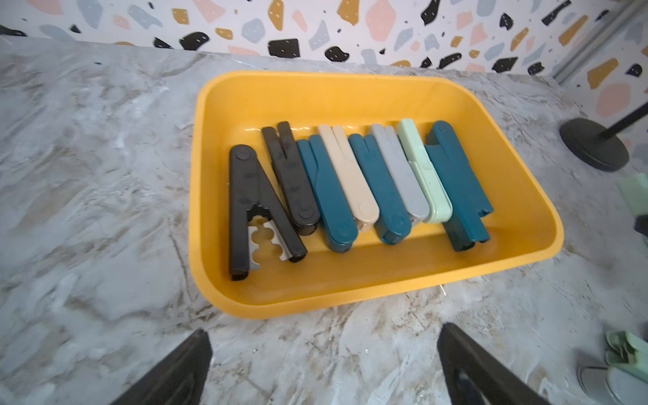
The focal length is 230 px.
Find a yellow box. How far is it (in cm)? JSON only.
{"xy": [246, 102], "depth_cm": 26.6}
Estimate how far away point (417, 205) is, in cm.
25.6
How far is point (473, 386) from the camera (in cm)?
7.4
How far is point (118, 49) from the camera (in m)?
0.333
